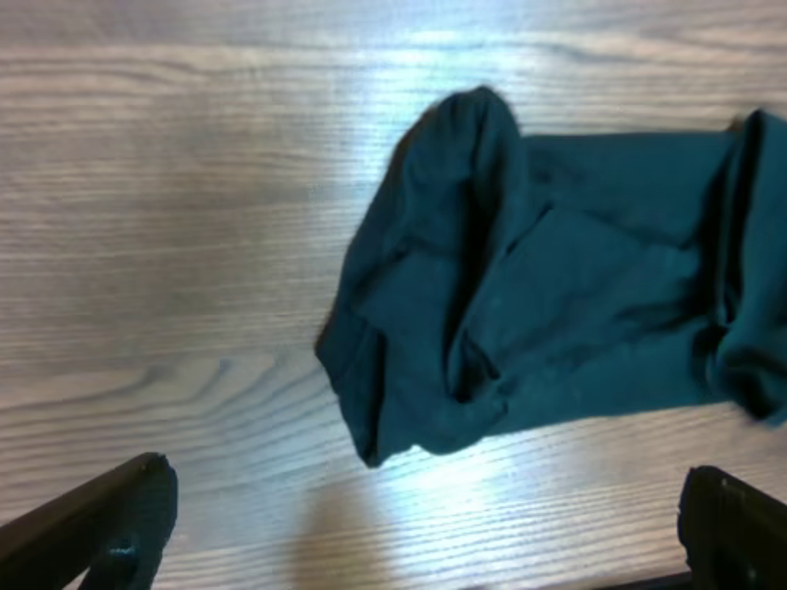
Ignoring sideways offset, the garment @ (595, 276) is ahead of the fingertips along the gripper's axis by 214 millimetres.
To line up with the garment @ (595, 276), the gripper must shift right.
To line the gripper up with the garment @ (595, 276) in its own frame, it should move 96 millimetres right and 54 millimetres down.
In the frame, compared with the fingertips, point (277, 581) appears lower.
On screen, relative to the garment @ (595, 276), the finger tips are lower.
